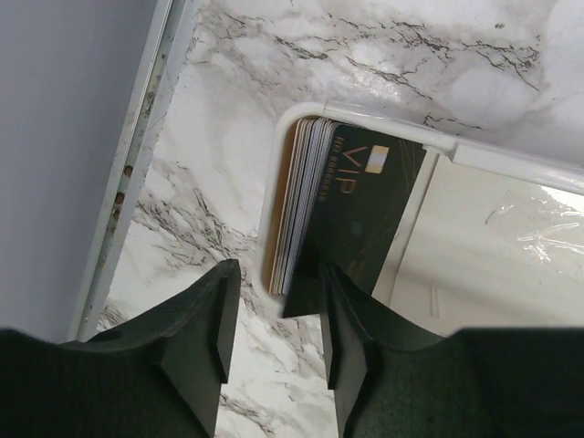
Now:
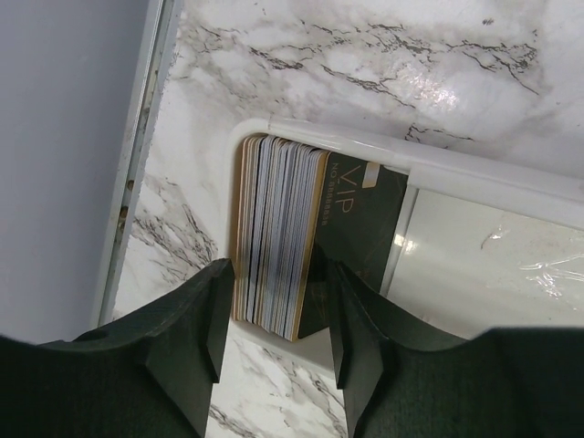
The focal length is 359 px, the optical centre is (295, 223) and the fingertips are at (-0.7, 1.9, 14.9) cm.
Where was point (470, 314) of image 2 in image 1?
[472, 282]
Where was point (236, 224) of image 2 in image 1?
[282, 200]
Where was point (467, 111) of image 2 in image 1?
[477, 103]
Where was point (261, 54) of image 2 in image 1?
[286, 43]
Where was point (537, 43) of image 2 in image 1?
[539, 46]
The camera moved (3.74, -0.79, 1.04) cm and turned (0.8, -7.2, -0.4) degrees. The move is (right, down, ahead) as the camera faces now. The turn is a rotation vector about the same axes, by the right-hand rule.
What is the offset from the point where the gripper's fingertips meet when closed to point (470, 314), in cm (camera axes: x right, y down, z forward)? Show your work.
Same point in image 1: (472, 282)
Lens distortion: small
Corrected for the turn = (472, 282) rotated by (-0.8, 7.2, 0.4) degrees = (532, 293)
Parallax in x = 532 − 470 = 62 px
Pixels from centre = 532 − 295 = 237 px
Depth = (focal length × move right − pixels from centre × move ahead) / parallax = (359 × 3.74 − 237 × 1.04) / 62 = (1342.66 − 246.48) / 62 = 1096.18 / 62 = 17.7 cm
Right of the camera = (x − centre x) × depth / focal length = (470 − 295) × 17.7 / 359 = 8.6 cm
Down from the camera = (y − centre y) × depth / focal length = (314 − 223) × 17.7 / 359 = 4.5 cm
From the fingertips = (right, down, depth) − fingertips = (8.6, 4.5, 17.7) − (-0.7, 1.9, 14.9) = (9.3, 2.6, 2.8) cm
Would closing now pinch that exact spot? no
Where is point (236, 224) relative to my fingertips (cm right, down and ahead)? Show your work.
Same point in image 1: (282, 200)
Lens distortion: small
Corrected for the turn = (282, 200) rotated by (-0.8, 7.2, 0.4) degrees = (327, 205)
Parallax in x = 327 − 236 = 91 px
Pixels from centre = 327 − 295 = 32 px
Depth = (focal length × move right − pixels from centre × move ahead) / parallax = (359 × 3.74 − 32 × 1.04) / 91 = (1342.66 − 33.28) / 91 = 1309.38 / 91 = 14.4 cm
Right of the camera = (x − centre x) × depth / focal length = (236 − 295) × 14.4 / 359 = -2.4 cm
Down from the camera = (y − centre y) × depth / focal length = (224 − 223) × 14.4 / 359 = 0.0 cm
From the fingertips = (right, down, depth) − fingertips = (-2.4, 0.0, 14.4) − (-0.7, 1.9, 14.9) = (-1.7, -1.9, -0.5) cm
Would closing now pinch that exact spot? maybe
